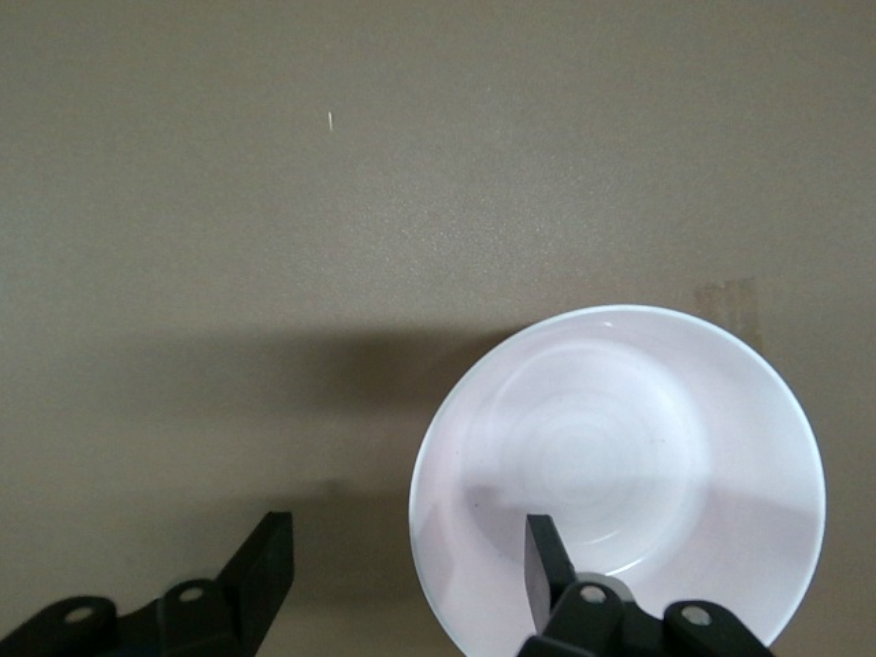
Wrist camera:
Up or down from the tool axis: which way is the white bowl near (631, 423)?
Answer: up
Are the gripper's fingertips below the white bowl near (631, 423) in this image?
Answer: yes
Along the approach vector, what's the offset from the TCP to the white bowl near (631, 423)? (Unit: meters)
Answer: 0.033 m
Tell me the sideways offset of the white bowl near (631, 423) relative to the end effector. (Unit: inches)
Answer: right: 3.1 in
